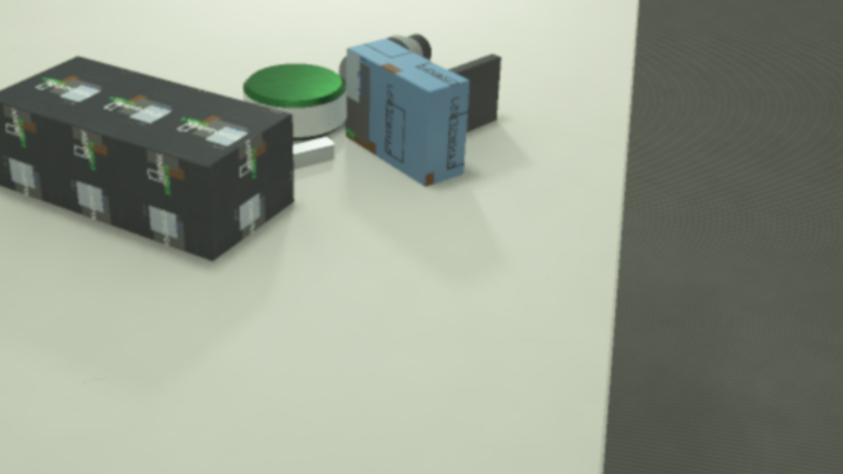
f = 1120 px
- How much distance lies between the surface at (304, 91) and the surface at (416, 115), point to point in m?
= 0.121
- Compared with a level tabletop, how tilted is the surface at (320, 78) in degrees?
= 0
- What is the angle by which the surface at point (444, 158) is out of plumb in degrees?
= 0
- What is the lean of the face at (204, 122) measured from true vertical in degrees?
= 90
